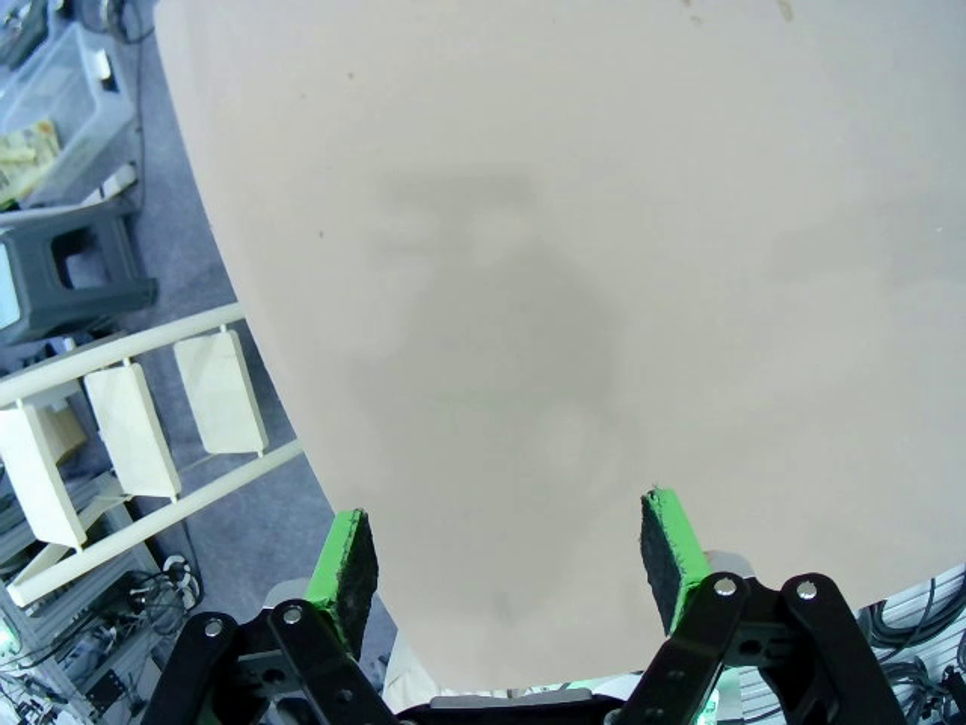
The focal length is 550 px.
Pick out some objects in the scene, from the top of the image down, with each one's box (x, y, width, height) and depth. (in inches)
- clear plastic bin: [0, 24, 134, 181]; 44.5 in
- gray plastic stool: [0, 199, 157, 145]; 39.5 in
- black cable: [134, 572, 53, 65]; 62.7 in

